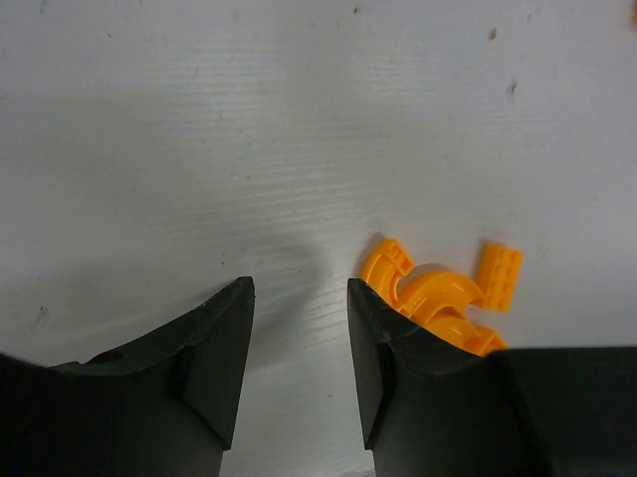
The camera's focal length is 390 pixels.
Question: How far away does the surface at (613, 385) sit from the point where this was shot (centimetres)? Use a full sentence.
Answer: Measured from the camera, the surface at (613, 385) is 3.2cm away.

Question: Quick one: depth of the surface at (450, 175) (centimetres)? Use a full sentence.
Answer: From the lens, the surface at (450, 175) is about 18.1cm away.

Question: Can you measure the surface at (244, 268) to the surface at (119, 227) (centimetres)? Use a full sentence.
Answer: The direct distance between the surface at (244, 268) and the surface at (119, 227) works out to 4.7cm.

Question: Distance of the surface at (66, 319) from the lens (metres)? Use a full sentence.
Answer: The surface at (66, 319) appears at a camera distance of 0.134m.

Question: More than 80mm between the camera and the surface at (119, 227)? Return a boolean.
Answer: True

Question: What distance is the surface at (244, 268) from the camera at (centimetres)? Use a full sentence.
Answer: From the viewpoint of this photo, the surface at (244, 268) is 15.3cm away.

